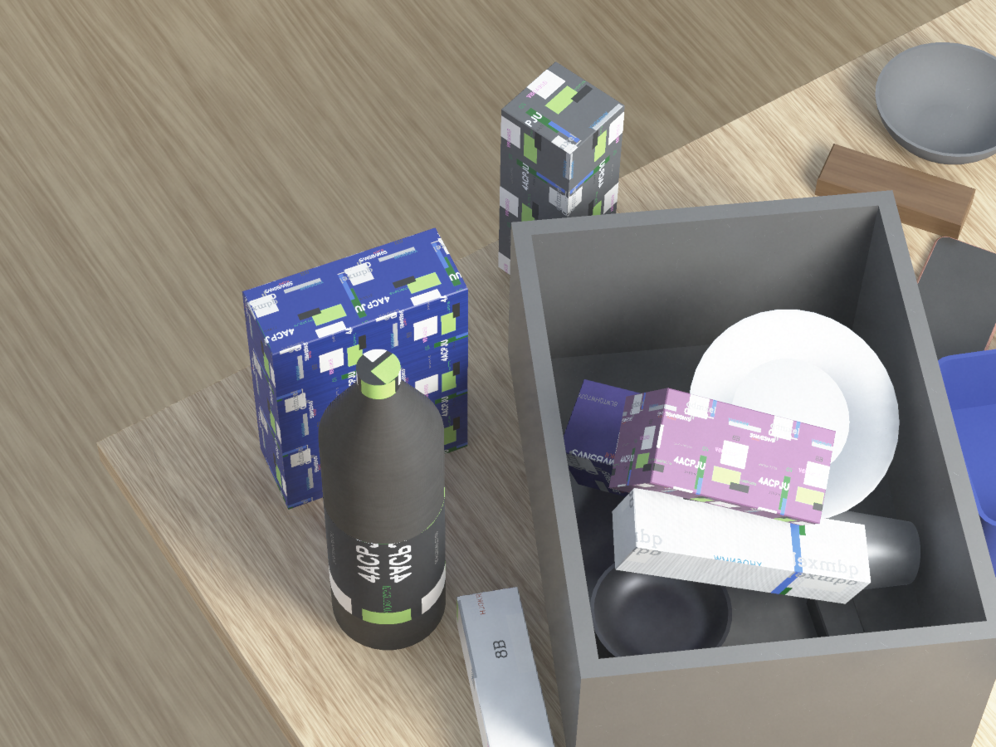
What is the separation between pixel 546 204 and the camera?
202.8cm

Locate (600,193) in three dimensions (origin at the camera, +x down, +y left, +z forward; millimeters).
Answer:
(-145, -83, 2046)

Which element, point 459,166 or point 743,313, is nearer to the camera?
point 743,313

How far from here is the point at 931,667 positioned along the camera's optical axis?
69.94 inches

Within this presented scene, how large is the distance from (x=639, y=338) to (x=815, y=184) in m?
0.243

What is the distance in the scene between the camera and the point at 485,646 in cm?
189.0

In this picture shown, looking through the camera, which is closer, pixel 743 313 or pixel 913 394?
pixel 913 394

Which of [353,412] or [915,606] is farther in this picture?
[915,606]

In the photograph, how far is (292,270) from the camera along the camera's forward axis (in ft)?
10.633

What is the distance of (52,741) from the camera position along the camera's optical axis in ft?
9.358

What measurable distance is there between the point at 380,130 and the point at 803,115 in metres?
1.211

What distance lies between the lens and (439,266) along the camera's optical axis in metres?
1.880

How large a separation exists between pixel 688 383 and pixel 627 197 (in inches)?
7.95

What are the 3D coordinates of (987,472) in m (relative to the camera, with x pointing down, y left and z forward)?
(0.079, -0.392, 2.029)

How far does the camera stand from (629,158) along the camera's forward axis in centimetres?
335.5

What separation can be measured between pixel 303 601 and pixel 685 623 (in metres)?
0.294

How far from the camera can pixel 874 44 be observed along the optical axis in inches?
136.90

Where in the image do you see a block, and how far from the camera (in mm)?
(909, 186), 2172 mm
